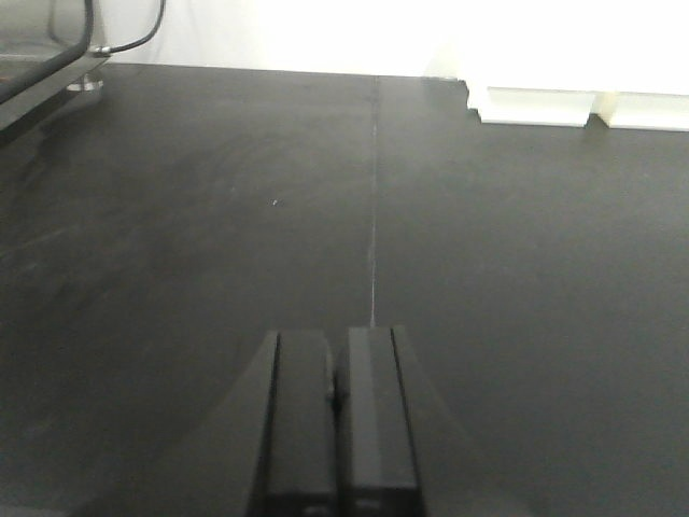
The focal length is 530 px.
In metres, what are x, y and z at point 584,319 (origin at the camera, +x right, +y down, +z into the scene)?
(0.169, 0.058, 0.363)

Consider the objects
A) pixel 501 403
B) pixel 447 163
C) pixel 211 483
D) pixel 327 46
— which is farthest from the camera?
pixel 327 46

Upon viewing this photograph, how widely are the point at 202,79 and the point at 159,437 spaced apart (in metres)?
0.636

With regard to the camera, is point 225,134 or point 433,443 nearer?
point 433,443

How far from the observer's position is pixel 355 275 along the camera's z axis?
398 millimetres

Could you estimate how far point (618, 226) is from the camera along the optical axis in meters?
0.468

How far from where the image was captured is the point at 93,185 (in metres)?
0.508

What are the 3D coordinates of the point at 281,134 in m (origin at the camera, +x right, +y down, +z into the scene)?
(-0.063, -0.119, 0.632)

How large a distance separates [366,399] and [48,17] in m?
0.805

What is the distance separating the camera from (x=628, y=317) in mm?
366

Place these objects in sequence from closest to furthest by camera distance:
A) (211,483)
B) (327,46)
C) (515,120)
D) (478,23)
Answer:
(211,483) → (515,120) → (478,23) → (327,46)

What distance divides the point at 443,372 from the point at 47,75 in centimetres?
60.7

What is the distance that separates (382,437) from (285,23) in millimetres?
839

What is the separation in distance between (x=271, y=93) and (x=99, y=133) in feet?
0.802

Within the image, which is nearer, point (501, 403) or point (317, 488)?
point (317, 488)

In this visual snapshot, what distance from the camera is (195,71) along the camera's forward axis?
837 mm

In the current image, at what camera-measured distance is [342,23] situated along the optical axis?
82.7 centimetres

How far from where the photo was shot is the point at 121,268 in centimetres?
39.8

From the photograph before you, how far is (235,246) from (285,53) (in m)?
0.524

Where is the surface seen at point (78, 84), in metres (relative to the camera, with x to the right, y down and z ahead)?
(-0.359, -0.210, 0.749)

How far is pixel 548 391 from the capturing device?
309 millimetres

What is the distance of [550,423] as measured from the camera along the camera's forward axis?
0.290m

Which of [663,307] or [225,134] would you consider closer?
[663,307]
